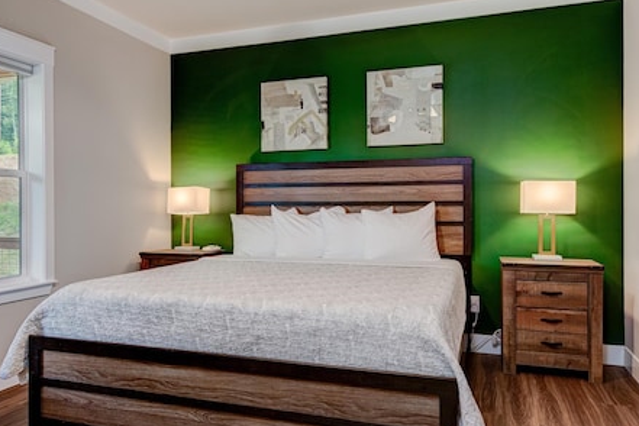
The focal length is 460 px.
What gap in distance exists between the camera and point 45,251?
322 centimetres

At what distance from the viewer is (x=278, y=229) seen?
144 inches

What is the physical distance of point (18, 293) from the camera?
3040mm

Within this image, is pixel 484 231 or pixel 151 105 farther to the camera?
pixel 151 105

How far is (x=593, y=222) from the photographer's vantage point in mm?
3371

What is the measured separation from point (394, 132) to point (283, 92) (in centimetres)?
108

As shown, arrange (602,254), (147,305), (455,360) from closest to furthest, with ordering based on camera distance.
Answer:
(455,360), (147,305), (602,254)

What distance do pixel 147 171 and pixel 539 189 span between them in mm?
3278

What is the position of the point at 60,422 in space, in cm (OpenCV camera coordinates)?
(-122, 99, 218)

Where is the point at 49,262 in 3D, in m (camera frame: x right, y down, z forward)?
(-1.88, 0.35, 3.26)

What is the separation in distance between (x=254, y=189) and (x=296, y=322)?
2.48 m

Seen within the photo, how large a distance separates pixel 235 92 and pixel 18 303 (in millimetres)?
2459

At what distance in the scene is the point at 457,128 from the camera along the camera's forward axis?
3.71 metres

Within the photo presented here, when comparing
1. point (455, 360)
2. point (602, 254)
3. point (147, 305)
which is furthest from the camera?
point (602, 254)

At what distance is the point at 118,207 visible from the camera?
12.8ft

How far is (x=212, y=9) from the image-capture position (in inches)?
151

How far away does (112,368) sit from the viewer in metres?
2.08

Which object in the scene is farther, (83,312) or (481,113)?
(481,113)

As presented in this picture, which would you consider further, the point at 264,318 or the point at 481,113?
the point at 481,113

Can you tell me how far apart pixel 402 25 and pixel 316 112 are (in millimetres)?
997

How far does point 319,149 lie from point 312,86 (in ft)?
1.83

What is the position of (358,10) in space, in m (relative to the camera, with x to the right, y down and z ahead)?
(0.33, -1.67, 3.86)

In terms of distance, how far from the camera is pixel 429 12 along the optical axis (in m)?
3.76
